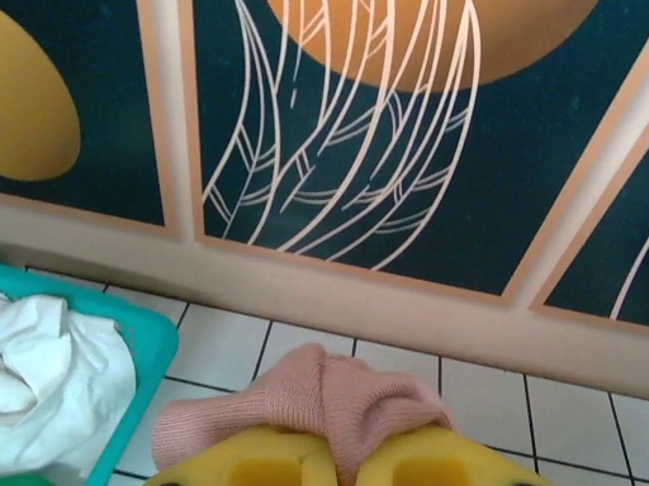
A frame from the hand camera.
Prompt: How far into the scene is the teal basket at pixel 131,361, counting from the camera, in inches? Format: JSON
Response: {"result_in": 18.1}

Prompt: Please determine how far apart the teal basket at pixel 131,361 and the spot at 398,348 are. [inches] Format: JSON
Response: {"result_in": 11.4}

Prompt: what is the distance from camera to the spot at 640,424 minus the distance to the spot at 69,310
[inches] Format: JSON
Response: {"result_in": 3.8}

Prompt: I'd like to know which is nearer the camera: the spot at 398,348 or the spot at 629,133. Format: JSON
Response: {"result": "spot at 629,133"}

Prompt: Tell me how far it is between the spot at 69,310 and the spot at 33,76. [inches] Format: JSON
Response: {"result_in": 7.9}

